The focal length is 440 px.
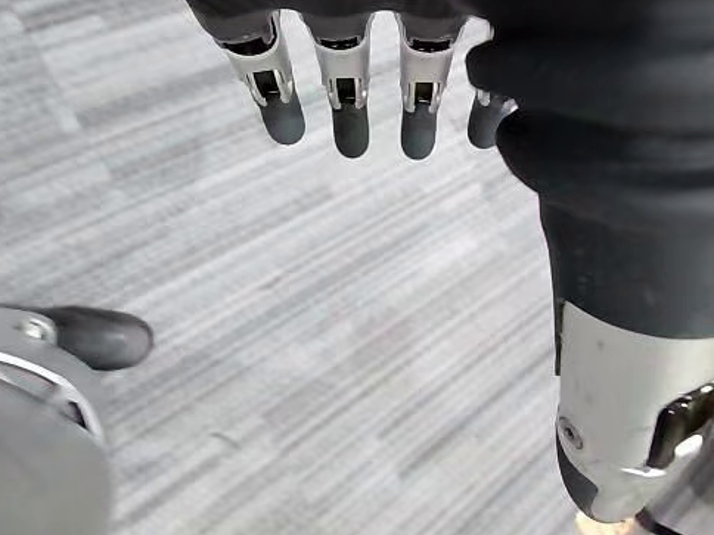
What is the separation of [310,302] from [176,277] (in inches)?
6.62

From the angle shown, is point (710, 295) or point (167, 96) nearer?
point (710, 295)

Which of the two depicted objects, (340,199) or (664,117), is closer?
(664,117)

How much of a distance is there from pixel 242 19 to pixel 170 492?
0.590 metres

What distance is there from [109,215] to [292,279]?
22.5cm

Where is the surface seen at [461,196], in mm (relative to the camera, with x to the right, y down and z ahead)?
(167, -114, 699)

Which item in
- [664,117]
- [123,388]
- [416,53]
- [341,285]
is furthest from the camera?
[341,285]

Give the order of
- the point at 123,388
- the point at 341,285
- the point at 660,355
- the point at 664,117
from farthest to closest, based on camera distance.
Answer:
the point at 341,285, the point at 123,388, the point at 660,355, the point at 664,117

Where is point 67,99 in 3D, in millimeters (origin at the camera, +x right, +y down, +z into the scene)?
(-331, -193, 541)

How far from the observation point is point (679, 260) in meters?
0.061

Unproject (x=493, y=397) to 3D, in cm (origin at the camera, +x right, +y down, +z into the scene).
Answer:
(22.1, 21.0, 70.6)

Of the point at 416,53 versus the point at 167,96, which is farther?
the point at 167,96

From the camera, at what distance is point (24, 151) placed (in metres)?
0.531

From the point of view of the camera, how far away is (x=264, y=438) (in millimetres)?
589

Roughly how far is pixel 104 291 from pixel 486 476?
1.981 feet

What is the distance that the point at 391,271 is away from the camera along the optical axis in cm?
65.4

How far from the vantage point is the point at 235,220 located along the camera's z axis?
0.591m

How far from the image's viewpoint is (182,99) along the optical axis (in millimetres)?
575

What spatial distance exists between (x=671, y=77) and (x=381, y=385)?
24.61 inches

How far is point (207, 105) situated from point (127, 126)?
0.312 feet

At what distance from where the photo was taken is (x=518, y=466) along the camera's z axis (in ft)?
2.364

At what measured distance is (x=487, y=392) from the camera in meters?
0.701

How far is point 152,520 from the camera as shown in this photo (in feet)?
1.801
